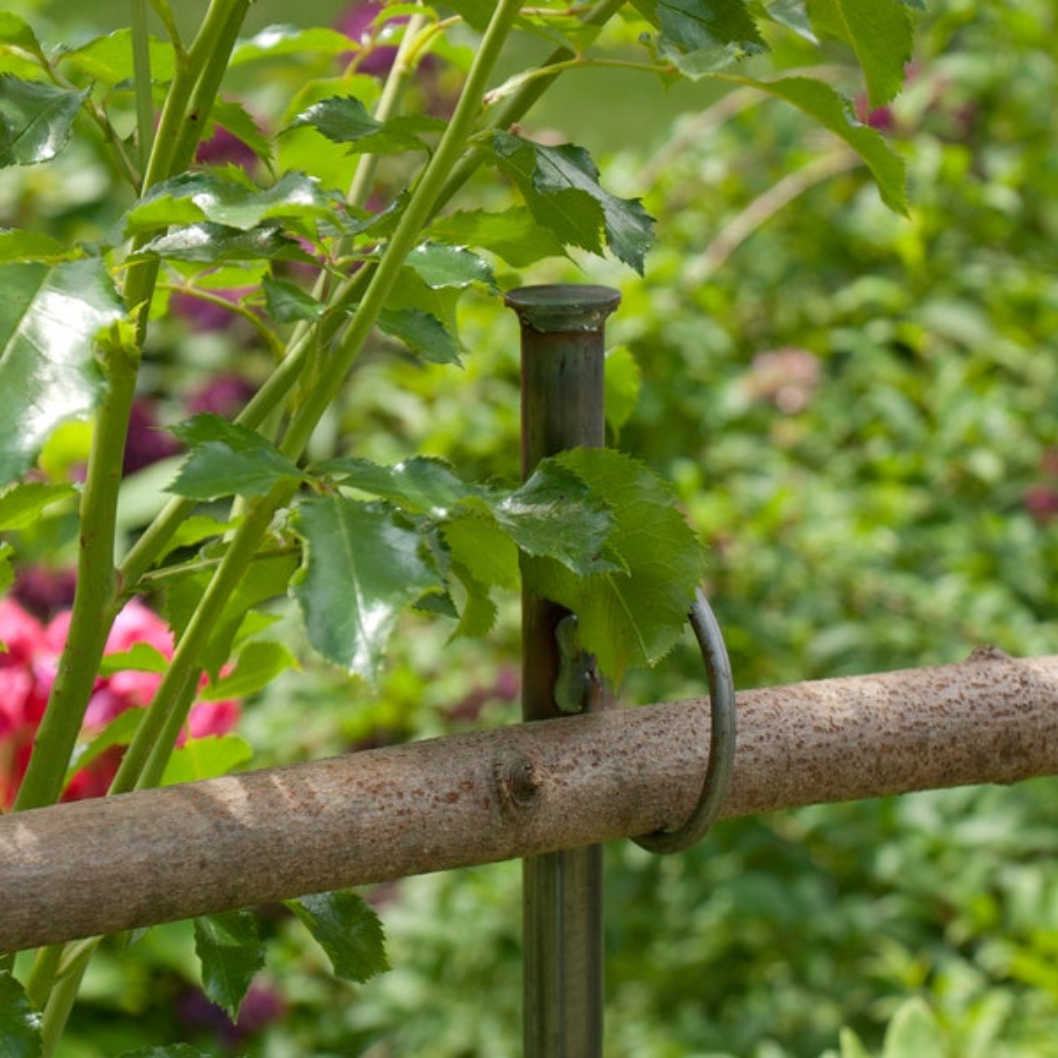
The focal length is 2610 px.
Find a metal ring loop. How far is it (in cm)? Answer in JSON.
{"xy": [715, 737], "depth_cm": 61.6}
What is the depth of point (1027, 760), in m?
0.678
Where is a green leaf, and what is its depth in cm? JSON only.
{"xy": [646, 558], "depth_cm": 61.1}
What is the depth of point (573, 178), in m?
0.587
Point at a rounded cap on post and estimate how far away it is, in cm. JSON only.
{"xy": [563, 305], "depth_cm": 64.6}
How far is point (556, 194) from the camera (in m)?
0.587
